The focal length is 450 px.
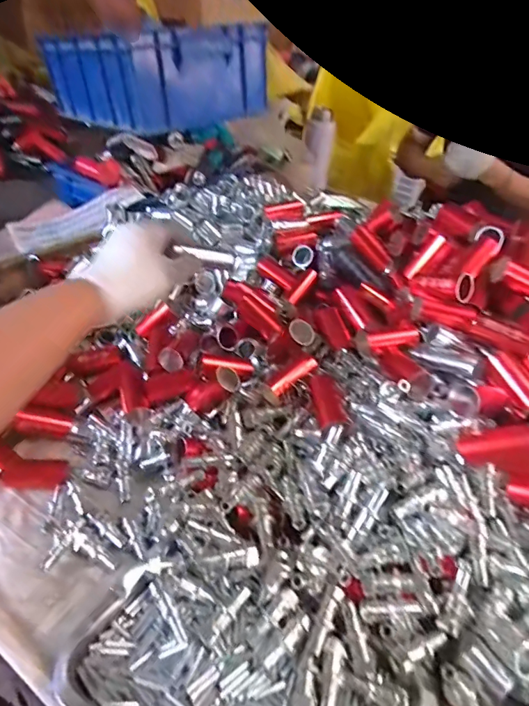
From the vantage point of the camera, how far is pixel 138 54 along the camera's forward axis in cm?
68.1

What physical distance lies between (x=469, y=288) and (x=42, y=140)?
1.225 meters

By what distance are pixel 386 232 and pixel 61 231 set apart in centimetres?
52.4

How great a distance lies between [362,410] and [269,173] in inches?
29.89

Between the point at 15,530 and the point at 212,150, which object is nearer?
the point at 15,530

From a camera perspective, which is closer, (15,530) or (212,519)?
(212,519)

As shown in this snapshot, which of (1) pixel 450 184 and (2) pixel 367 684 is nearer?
(2) pixel 367 684

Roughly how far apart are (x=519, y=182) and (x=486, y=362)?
1058 mm

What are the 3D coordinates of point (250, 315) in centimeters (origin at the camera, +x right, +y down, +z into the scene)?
(-1.7, -4.6, 55.8)

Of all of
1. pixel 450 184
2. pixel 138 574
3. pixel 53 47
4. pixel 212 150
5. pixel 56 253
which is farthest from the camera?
pixel 450 184

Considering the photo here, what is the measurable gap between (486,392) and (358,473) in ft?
0.550

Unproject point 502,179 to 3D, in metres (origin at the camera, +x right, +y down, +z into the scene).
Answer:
(0.634, -0.460, 1.193)

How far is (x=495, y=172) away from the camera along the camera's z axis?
1.175 m

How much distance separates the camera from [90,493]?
47.2 cm

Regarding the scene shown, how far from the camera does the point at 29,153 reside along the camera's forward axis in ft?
3.899

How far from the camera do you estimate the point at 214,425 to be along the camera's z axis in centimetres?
50.7

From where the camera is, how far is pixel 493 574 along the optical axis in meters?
0.397

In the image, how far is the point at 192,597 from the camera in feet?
1.242

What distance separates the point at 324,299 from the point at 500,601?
16.26 inches

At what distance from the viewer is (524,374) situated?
45.4 centimetres

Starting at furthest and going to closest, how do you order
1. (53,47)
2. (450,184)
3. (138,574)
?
(450,184)
(53,47)
(138,574)

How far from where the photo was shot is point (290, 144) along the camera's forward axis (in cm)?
103.5

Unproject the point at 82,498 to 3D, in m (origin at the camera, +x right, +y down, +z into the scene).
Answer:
(-0.189, 0.152, 0.467)
